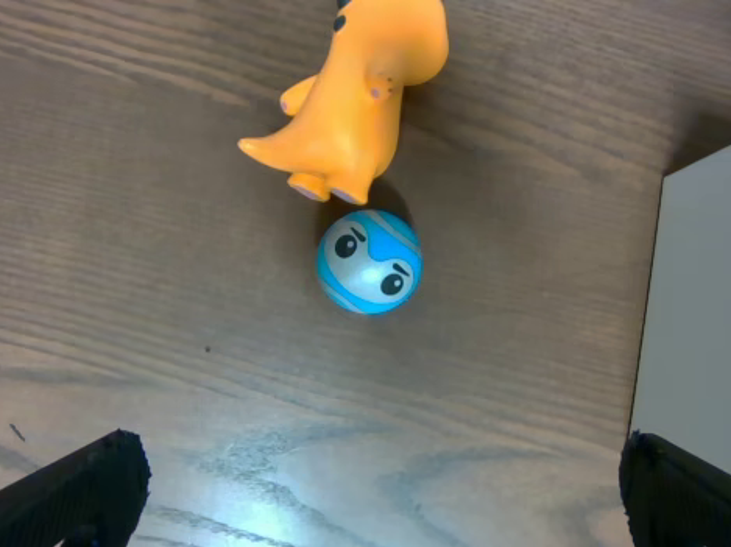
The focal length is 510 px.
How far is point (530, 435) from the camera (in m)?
0.317
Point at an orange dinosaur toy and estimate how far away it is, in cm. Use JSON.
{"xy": [334, 145], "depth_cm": 26.6}
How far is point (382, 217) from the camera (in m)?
0.272
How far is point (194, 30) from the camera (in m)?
0.326
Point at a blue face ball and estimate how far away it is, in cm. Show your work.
Position in the image: (368, 247)
Opposite edges: (318, 262), (421, 262)
Apparent size = 421 - 318 = 103 px
Real size: about 5.5 cm
Distance = focal length * real size / apparent size = 510 * 5.5 / 103 = 27.2 cm
